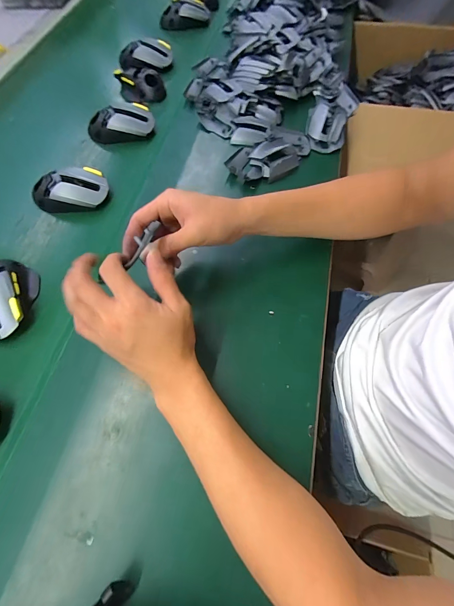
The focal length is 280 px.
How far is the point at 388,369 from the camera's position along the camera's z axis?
0.335m

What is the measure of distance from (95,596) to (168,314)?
0.803ft

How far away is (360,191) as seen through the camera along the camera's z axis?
0.343m

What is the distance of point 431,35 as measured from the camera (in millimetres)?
719

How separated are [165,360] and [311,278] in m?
0.259

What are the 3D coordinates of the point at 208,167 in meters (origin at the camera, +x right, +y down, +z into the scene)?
(-0.031, -0.224, 0.472)

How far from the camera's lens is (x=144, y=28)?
1.026 metres

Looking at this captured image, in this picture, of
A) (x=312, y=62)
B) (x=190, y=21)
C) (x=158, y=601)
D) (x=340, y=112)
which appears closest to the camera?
(x=158, y=601)

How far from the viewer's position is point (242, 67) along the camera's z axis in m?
0.523

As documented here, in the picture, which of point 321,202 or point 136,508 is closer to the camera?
point 136,508

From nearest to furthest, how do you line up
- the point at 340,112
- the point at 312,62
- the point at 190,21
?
the point at 340,112
the point at 312,62
the point at 190,21

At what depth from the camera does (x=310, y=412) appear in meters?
0.314

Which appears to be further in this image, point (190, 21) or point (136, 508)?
point (190, 21)

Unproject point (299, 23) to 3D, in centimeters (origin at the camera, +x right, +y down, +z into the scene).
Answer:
(15.2, -58.6, 59.7)

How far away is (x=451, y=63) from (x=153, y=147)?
831 mm

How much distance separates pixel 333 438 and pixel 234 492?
0.730 feet

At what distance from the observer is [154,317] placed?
0.808 feet

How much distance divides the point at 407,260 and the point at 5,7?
1437mm

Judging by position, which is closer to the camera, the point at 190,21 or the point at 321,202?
the point at 321,202

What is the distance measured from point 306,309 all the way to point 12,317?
0.375m

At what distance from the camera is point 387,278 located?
113.2 cm

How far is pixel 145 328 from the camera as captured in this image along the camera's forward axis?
0.806 ft

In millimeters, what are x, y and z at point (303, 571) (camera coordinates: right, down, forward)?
(54, 190, 201)
